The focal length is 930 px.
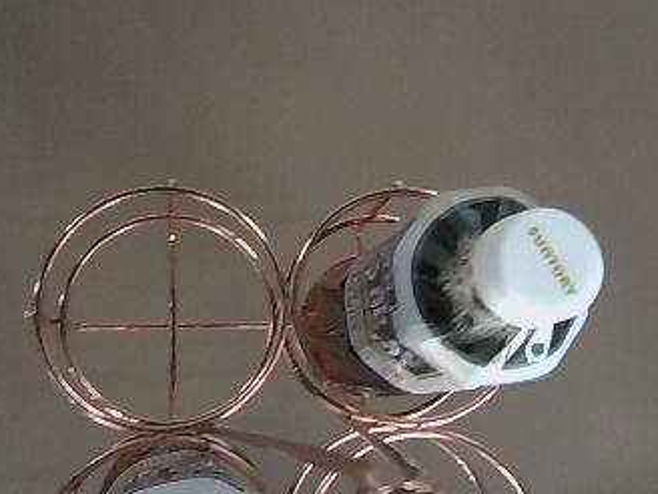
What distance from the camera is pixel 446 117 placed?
548 mm

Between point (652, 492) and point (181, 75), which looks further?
point (652, 492)

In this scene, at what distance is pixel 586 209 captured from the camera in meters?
0.559

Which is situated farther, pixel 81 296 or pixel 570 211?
pixel 570 211

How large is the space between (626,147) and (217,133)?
0.247m

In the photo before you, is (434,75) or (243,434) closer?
(243,434)

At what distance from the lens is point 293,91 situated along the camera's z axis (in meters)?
0.536

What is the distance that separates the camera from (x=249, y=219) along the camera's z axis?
529 millimetres

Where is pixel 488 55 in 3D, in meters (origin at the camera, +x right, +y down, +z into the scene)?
(0.095, -0.115, 0.551)

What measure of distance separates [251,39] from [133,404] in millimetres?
216

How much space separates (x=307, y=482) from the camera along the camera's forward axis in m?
0.533

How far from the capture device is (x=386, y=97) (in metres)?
0.543

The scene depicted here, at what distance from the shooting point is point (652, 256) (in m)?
0.564

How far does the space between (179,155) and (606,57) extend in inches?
10.40

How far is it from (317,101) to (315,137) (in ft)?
0.069

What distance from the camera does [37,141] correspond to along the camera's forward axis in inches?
20.34

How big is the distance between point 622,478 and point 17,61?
0.425 metres

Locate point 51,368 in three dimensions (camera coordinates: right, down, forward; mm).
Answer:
(-151, 66, 516)

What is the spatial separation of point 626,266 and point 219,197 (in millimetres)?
247

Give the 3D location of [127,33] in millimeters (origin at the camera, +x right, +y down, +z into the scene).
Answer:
(-114, -121, 524)

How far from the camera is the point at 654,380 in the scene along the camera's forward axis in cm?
56.4
